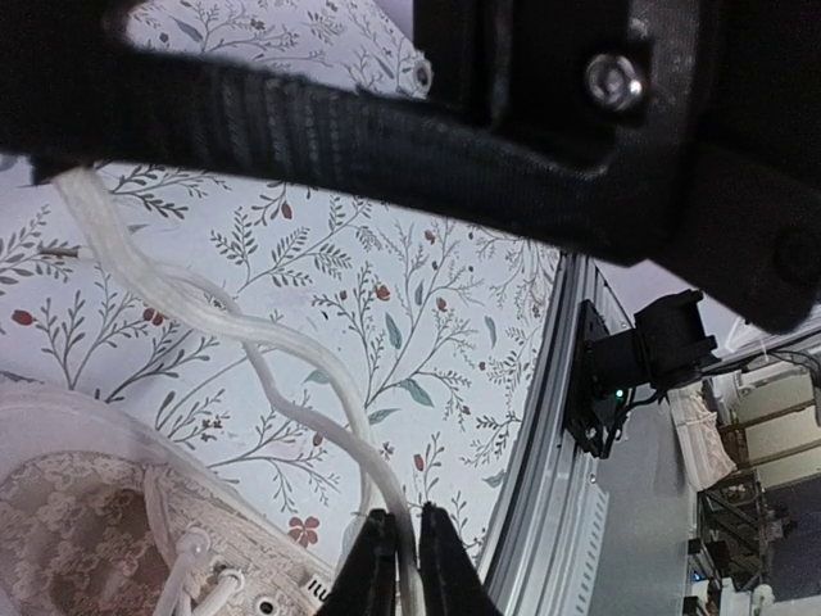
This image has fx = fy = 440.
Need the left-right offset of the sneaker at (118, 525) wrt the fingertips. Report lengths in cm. left 9.4 centimeters
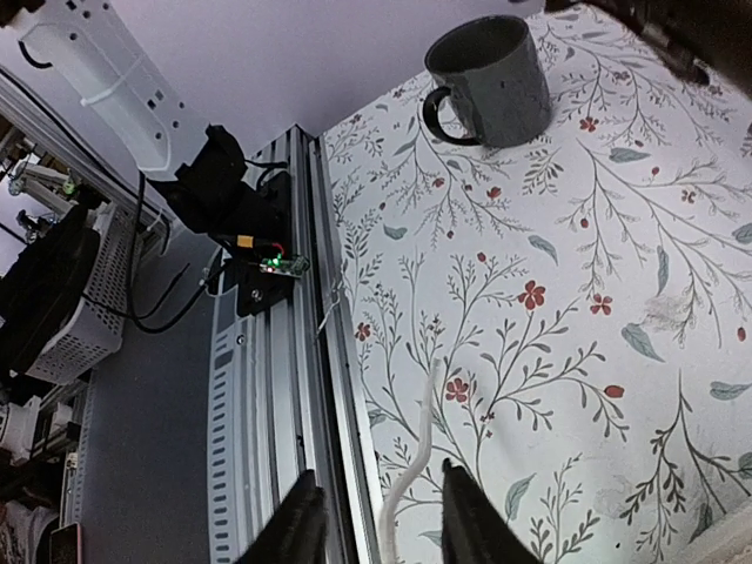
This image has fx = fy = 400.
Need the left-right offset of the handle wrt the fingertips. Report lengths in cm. right 4.2 centimeters
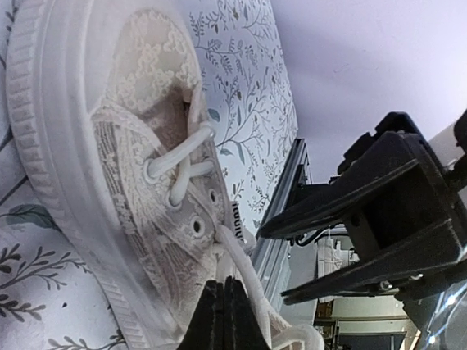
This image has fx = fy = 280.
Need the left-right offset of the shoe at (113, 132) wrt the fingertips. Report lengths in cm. left 3.5 centimeters
